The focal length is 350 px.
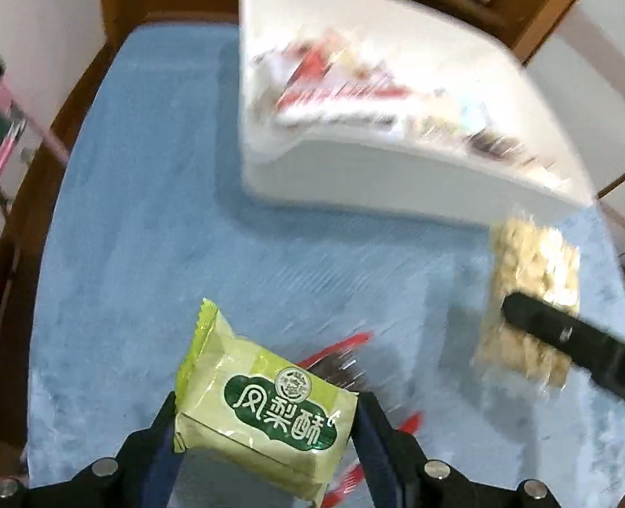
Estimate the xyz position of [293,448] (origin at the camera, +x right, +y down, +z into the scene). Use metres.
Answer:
(-0.005, 0.057, 0.093)

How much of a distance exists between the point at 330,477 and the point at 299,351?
11.4 centimetres

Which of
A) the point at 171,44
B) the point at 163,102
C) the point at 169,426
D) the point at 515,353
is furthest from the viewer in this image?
the point at 171,44

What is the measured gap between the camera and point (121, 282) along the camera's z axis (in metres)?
0.192

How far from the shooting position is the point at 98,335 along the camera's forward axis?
0.175 meters

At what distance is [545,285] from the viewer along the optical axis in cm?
16.1

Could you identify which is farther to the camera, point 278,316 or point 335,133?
point 278,316

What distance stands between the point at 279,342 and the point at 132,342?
0.088 metres

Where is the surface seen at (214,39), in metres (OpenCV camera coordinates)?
(-0.095, -0.239, 0.323)

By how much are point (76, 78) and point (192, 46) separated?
1.100m

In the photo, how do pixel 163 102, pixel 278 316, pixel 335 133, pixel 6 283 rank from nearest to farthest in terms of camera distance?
1. pixel 335 133
2. pixel 278 316
3. pixel 163 102
4. pixel 6 283

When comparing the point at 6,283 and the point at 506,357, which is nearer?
the point at 506,357

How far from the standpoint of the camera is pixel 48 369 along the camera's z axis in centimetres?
15.7

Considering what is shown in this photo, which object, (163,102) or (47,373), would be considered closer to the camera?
(47,373)

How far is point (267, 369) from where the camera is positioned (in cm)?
10.3

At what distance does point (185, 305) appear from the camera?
7.79 inches

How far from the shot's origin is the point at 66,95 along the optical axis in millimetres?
947

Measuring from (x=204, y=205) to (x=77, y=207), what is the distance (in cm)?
9.1

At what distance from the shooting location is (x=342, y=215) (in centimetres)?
25.7

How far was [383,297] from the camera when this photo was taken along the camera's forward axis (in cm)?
23.7

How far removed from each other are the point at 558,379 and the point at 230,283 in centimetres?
20.2

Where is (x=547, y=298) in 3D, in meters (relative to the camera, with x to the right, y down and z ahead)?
(0.128, 0.017, 0.159)
